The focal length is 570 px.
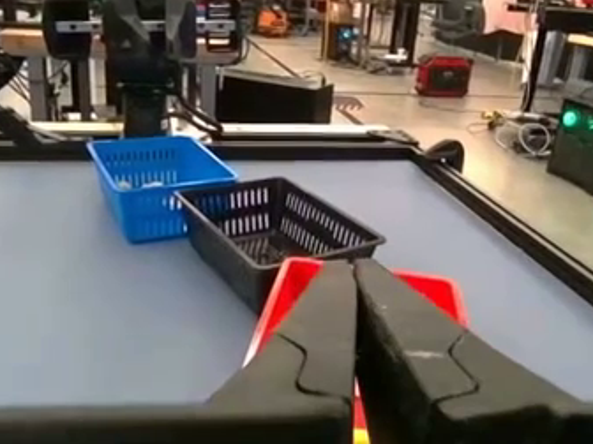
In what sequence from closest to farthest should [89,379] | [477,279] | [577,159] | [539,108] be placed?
[89,379]
[477,279]
[577,159]
[539,108]

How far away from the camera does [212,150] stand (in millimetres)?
776

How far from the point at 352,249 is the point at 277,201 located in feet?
0.48

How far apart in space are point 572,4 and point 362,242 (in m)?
4.34

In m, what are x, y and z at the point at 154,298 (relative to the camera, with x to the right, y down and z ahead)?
(-0.104, 0.056, 0.422)

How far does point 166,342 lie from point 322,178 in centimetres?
37.4

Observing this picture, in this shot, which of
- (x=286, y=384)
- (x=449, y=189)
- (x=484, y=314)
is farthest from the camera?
(x=449, y=189)

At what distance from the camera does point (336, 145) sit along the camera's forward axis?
81.5 cm

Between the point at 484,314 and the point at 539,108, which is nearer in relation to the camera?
the point at 484,314

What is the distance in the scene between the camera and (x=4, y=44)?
6.047ft

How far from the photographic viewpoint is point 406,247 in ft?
1.77

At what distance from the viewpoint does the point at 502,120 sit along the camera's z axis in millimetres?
4489

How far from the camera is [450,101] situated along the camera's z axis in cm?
501.1

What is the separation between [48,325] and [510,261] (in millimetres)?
393

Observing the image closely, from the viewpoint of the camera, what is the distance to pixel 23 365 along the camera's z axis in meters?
0.34

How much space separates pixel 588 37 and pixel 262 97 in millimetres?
2551

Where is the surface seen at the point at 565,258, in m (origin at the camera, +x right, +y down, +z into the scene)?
(0.241, 0.032, 0.514)

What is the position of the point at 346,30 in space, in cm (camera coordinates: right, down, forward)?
(45.4, -173.1, 511.3)

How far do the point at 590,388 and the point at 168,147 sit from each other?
0.48 meters

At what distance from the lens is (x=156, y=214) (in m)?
0.52

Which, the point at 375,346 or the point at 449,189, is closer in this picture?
the point at 375,346

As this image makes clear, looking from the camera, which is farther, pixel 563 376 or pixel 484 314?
pixel 484 314

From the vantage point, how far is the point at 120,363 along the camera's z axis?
13.89 inches
